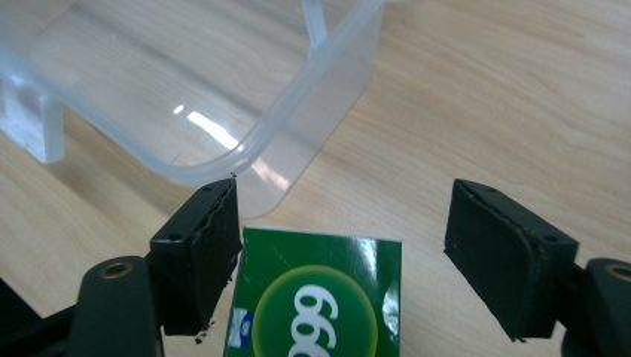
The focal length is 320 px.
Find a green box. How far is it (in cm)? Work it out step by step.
Position in the image: (316, 302)
Edges: (235, 291), (399, 298)
Size in pixels = √((399 − 235)² + (298 − 291)²) = 164 px
Actual size ≈ 7.3 cm
Depth = focal length × actual size / size in pixels = 320 × 7.3 / 164 = 14.2 cm
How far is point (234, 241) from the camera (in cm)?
9.3
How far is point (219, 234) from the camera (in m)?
0.08
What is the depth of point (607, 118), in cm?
24.4
